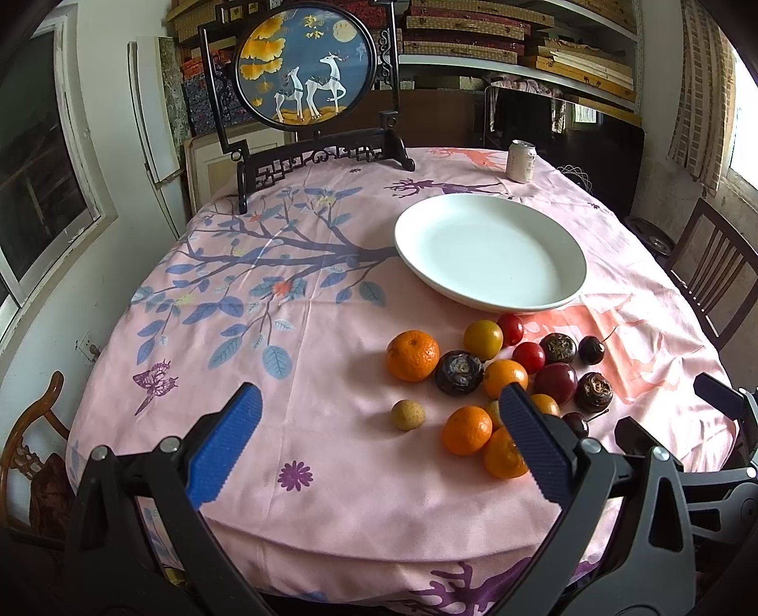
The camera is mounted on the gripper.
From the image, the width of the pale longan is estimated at 3 cm.
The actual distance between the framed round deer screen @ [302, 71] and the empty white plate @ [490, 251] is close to 50 cm.
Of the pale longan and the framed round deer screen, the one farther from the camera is the framed round deer screen.
